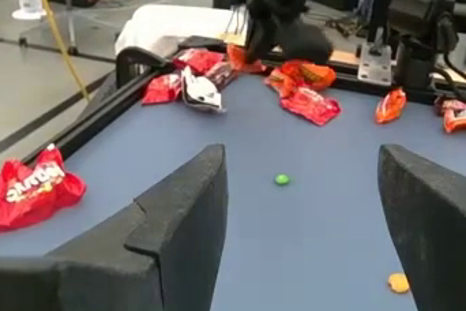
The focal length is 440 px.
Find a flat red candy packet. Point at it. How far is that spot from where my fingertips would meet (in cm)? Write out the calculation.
Where the fingertips would meet: pixel (304, 172), depth: about 11.0 cm
Flat red candy packet: pixel (36, 188), depth: about 37.4 cm
Ahead = object depth - fingertip depth = 37.4 - 11.0 = 26.4 cm
Right of the fingertips: about -20.4 cm
Down from the fingertips: about 6.0 cm
Distance = sqrt(ahead^2 + right^2 + down^2) = sqrt(26.4^2 + (-20.4)^2 + 6.0^2) = 33.9 cm
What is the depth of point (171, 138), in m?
0.52
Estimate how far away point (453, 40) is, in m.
0.62
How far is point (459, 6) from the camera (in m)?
0.99
